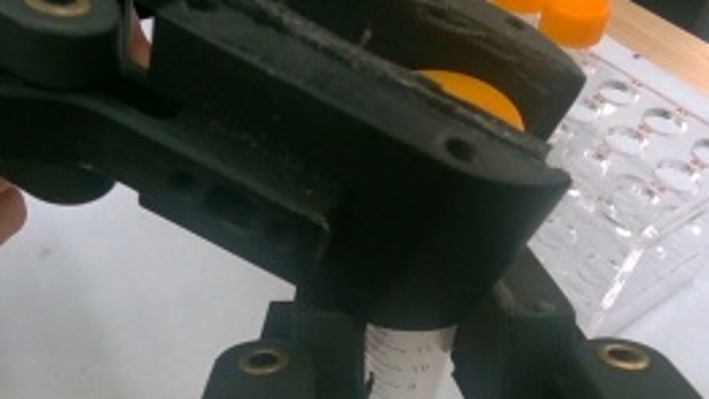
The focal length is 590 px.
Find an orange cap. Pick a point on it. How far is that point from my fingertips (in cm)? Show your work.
Where the fingertips would meet: pixel (412, 321), depth ≈ 11.2 cm
Orange cap: pixel (577, 9), depth ≈ 18.7 cm
Ahead = object depth - fingertip depth = 18.7 - 11.2 = 7.5 cm
Right of the fingertips ≈ 5.9 cm
Down from the fingertips ≈ -9.4 cm
Distance = sqrt(ahead^2 + right^2 + down^2) = sqrt(7.5^2 + 5.9^2 + (-9.4)^2) = 13.4 cm
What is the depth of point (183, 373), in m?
0.232
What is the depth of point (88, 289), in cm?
25.5
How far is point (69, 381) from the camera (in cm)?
22.7
